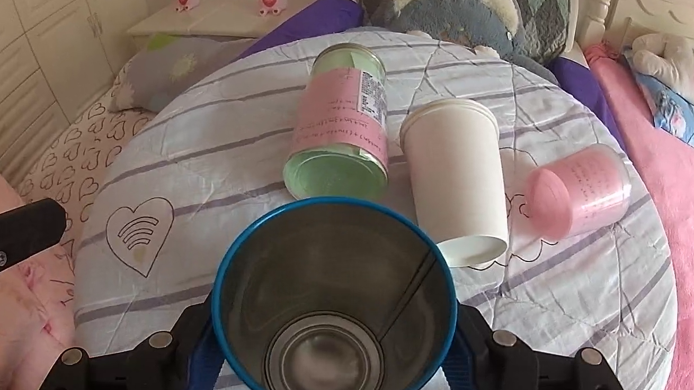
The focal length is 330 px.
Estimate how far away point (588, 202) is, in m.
0.17
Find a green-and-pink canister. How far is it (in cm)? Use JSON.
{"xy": [341, 126], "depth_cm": 19.2}
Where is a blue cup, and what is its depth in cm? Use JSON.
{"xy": [337, 307], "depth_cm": 12.3}
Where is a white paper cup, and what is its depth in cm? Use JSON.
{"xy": [459, 174], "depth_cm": 17.8}
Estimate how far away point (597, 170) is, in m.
0.17
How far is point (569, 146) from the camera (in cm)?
26.9
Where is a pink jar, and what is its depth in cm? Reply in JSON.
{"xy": [578, 190], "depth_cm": 16.9}
